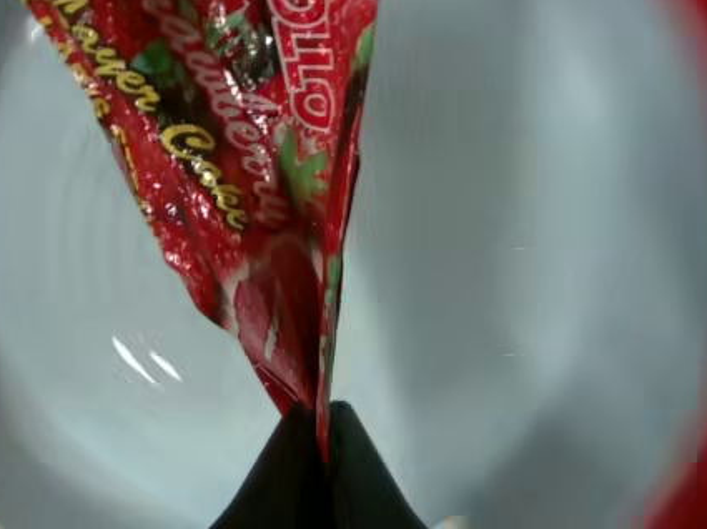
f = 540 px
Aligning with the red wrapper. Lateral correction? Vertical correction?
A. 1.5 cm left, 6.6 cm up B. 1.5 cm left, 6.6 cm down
A.
